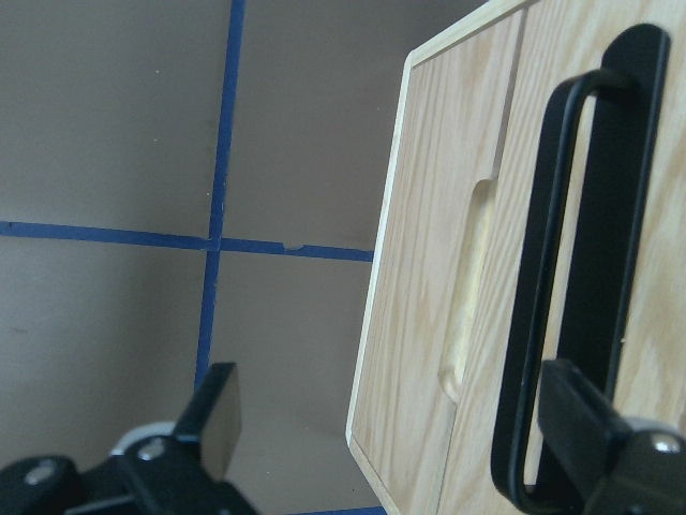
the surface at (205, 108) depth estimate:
0.370 meters.
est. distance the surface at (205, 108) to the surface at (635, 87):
0.287 meters.
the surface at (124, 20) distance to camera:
0.348 meters.
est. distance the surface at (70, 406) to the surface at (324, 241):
0.227 meters.
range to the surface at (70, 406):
0.372 meters.
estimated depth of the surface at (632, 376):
0.173 meters.
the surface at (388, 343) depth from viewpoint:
0.373 meters.
